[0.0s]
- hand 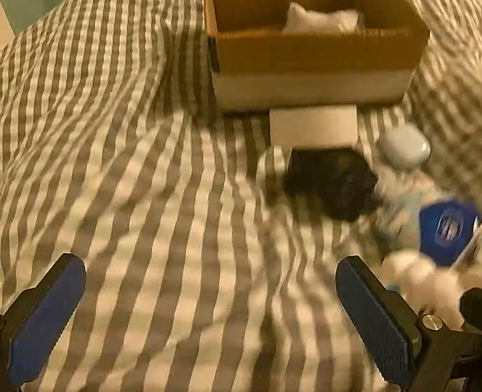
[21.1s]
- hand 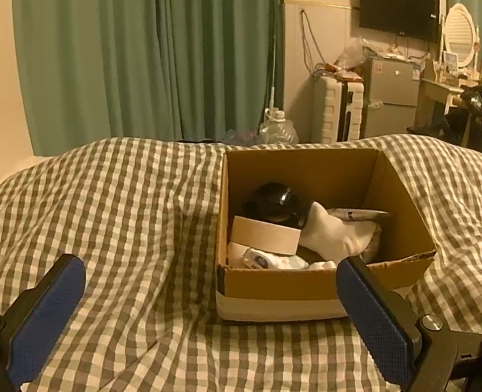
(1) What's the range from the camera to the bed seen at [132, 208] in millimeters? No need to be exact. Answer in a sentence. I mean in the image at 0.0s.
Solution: I'd estimate 172 mm.
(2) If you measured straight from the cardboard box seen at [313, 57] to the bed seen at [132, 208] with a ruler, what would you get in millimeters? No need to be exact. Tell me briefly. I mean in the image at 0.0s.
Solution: 199 mm
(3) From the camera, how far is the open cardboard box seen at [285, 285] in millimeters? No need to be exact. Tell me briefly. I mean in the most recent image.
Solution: 245 mm, roughly.
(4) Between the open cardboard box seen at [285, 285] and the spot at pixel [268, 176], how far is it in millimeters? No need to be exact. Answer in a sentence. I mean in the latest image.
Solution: It's about 172 mm.
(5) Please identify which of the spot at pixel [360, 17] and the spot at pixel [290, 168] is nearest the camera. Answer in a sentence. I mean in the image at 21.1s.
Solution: The spot at pixel [290, 168] is closest.
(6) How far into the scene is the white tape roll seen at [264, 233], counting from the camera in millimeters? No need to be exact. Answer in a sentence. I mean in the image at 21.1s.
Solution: I'd say 331 mm.
